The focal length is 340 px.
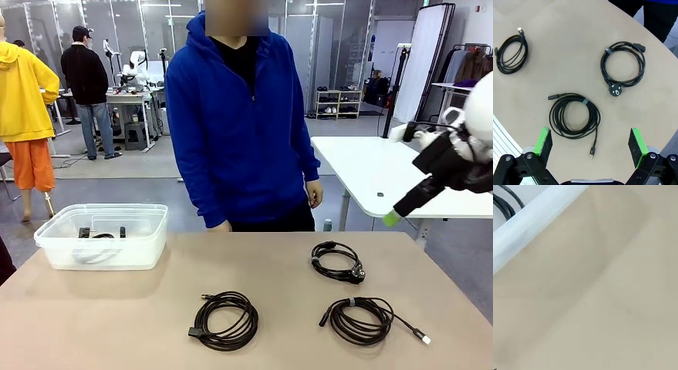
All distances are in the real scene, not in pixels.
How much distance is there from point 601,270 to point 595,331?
8.8cm

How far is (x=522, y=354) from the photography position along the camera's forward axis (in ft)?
1.36

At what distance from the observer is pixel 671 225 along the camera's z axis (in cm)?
51.9

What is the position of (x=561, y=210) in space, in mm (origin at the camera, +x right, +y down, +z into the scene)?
(-36, -100, 505)

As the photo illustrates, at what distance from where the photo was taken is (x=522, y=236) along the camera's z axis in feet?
1.38

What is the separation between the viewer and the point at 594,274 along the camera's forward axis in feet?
1.54

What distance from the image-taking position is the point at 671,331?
0.45 meters

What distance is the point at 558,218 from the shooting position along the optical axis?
50.0cm

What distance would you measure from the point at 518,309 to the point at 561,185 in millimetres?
168

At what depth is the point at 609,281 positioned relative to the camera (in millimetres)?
469

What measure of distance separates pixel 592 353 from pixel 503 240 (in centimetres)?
18.3

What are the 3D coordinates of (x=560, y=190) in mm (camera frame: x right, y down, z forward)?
(-30, -101, 385)

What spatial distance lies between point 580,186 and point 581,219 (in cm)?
5.1

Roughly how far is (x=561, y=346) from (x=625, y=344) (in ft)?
0.27

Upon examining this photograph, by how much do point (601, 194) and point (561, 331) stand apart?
229mm

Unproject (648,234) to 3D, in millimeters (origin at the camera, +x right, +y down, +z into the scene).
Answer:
(95, -66, 508)

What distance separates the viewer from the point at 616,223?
509 mm

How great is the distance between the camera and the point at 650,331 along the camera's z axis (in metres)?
0.45
